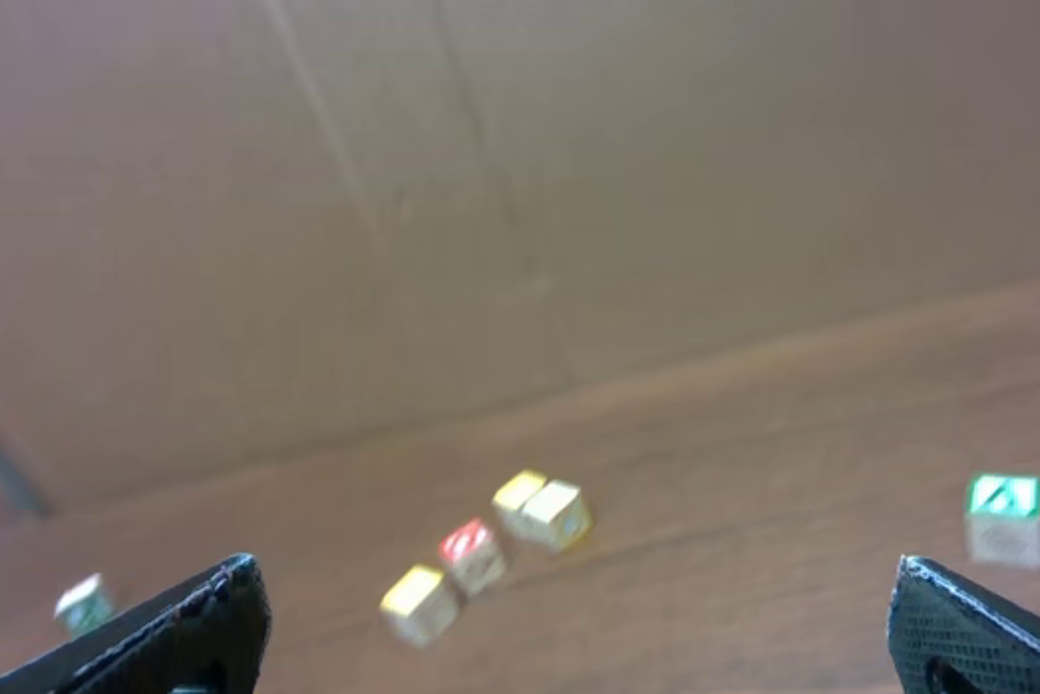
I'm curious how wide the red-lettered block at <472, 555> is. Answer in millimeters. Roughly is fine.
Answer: That'd be about 33 mm.
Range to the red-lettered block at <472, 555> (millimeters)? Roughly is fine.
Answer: The depth is 413 mm.
